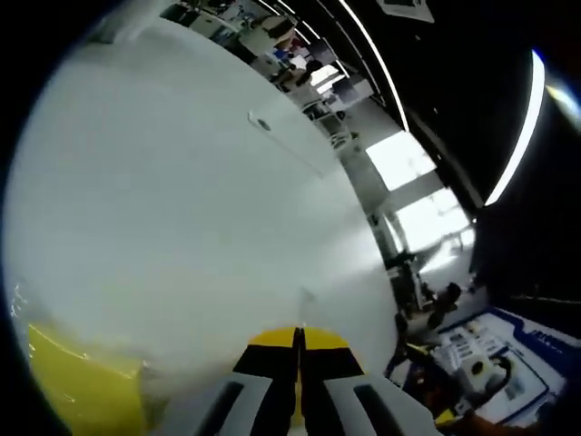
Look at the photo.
1. Does pixel (226, 311) lie beyond 1 foot of the camera? (Y/N)
N
2. Farther one, pixel (398, 92) or pixel (336, 252)?
pixel (398, 92)
3. is pixel (412, 262) further away than 7 feet from cam
(Y/N)
N
